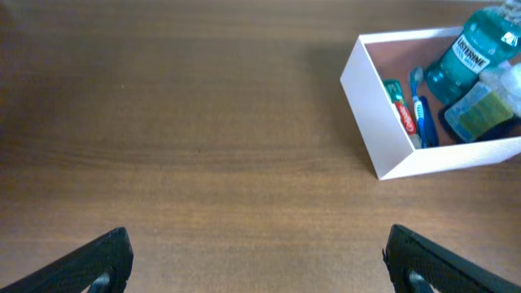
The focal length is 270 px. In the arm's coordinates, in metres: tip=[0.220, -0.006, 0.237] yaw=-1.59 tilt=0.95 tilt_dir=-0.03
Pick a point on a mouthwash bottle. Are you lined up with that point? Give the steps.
Mouthwash bottle: at (487, 45)
Spot straight below the gripper: (253, 275)
Error right in the image ≈ 0.305 m
Error up in the image ≈ 0.273 m
Image right, in the arm's axes = (cos(yaw), sin(yaw)) = (cos(-1.59), sin(-1.59)) = (-0.019, -1.000)
Image up, in the arm's axes = (-sin(yaw), cos(yaw)) = (1.000, -0.019)
Move = error right · image right + error up · image up = 0.305 · (-0.019, -1.000) + 0.273 · (1.000, -0.019) = (0.267, -0.310) m
Goal = tip + move = (0.220, -0.006) + (0.267, -0.310) = (0.487, -0.316) m
Distance to move = √(0.267² + (-0.310)²) = 0.409 m
Lined up (within 0.02 m)? 0.409 ≥ 0.02, so no
